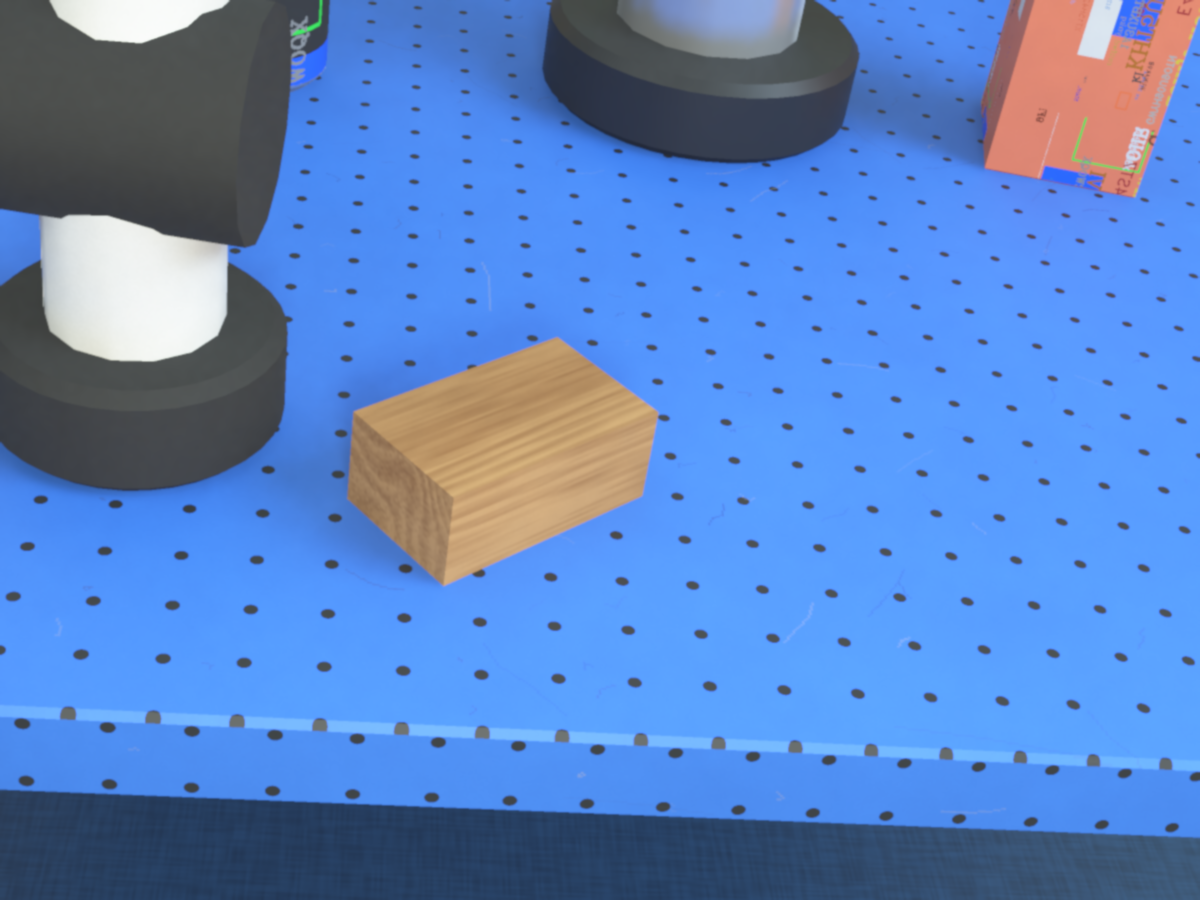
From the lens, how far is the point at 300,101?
28.32 inches

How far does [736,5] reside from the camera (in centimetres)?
71.3

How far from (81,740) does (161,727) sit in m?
0.02

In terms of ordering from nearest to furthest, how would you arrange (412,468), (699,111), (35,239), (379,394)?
(412,468) → (379,394) → (35,239) → (699,111)

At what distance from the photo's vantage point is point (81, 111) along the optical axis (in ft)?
1.48

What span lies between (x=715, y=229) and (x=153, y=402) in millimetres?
263

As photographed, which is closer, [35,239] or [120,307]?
[120,307]

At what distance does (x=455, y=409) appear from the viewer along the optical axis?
0.51 metres

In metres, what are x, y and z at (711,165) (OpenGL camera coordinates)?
(0.045, 0.115, -0.724)

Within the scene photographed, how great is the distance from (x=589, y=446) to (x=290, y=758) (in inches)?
4.81

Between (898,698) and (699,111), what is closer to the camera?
(898,698)

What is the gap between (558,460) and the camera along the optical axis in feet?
1.65

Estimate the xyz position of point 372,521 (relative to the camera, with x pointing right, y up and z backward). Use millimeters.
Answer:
(-65, -21, -514)

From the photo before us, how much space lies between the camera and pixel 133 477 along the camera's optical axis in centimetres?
50.3

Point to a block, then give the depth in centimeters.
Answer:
[499,457], 49.5 centimeters

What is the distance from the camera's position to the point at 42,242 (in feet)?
1.63

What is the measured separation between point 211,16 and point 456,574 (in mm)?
162

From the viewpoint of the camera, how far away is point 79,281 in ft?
1.60
